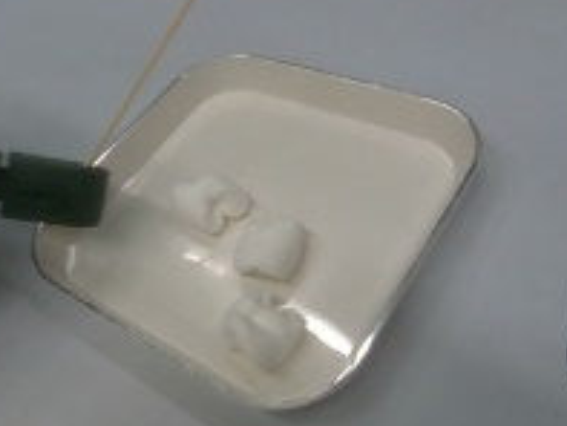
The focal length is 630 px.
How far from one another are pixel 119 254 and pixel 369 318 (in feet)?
0.364

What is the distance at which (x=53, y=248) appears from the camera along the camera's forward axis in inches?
10.36

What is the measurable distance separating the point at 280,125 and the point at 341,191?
0.053 meters

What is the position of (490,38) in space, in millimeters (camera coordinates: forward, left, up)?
(320, -99, 85)

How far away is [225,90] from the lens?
0.324m

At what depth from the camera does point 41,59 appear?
0.382 meters

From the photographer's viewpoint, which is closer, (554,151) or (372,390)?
(372,390)

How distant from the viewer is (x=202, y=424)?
0.216 metres

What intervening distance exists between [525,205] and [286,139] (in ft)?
0.345

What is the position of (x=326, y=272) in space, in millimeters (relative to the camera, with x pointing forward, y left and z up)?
(247, -16, -23)

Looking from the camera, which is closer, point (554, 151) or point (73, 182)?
point (73, 182)

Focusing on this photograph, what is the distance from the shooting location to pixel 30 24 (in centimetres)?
41.3

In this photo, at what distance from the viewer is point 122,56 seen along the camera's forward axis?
1.210 ft

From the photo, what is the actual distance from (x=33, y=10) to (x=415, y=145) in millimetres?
300

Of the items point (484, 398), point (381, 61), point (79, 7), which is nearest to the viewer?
point (484, 398)

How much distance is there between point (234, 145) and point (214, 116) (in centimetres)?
2.5

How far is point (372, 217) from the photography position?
0.260m

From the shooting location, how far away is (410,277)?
22.4cm

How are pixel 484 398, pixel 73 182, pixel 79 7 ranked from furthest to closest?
pixel 79 7 > pixel 73 182 > pixel 484 398

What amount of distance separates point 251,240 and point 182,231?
3.6 centimetres

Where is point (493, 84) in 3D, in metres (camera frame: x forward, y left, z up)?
(0.299, -0.094, 0.058)

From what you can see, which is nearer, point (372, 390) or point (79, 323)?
point (372, 390)

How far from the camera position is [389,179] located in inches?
10.66
